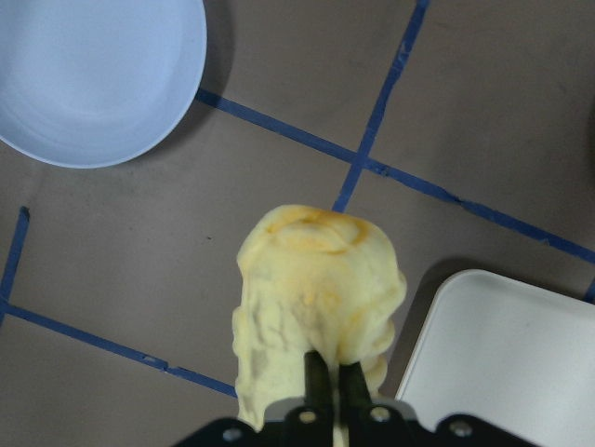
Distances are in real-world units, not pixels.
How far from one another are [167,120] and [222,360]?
0.214 metres

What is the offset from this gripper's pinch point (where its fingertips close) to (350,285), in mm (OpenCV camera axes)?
(7, -36, -6)

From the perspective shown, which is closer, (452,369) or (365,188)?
(365,188)

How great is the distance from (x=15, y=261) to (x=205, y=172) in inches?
7.31

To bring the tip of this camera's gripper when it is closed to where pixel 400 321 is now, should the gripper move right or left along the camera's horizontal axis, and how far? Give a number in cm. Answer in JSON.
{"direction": "right", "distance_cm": 7.8}

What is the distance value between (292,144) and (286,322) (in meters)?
0.222

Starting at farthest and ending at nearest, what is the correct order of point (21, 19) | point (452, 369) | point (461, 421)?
point (452, 369), point (21, 19), point (461, 421)

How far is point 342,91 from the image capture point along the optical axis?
13.61 inches

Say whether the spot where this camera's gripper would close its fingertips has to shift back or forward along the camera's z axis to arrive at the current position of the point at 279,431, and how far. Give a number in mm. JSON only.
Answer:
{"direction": "back", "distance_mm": 49}

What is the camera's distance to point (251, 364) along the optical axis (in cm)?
16.7

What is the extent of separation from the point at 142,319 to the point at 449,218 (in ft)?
0.924

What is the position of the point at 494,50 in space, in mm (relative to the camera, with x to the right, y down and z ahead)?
(153, -136, 339)

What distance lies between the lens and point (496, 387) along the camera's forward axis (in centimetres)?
39.6

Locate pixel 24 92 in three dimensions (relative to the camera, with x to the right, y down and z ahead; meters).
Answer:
(-0.216, -0.103, 0.338)

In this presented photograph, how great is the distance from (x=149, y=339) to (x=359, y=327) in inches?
11.43

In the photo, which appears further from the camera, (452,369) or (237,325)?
(452,369)

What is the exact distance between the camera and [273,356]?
6.29 inches

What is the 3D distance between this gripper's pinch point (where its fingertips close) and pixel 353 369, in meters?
0.019

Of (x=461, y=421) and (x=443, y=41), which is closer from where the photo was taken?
(x=461, y=421)

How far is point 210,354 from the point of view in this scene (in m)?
0.391

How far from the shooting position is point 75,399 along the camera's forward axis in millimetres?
400

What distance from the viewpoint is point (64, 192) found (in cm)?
36.3

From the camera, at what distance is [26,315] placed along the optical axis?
15.12 inches

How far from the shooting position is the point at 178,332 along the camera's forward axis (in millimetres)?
387

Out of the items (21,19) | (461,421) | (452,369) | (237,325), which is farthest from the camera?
(452,369)

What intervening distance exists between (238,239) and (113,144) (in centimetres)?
12.4

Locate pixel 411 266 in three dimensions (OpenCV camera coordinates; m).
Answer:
(0.097, 0.037, 0.375)
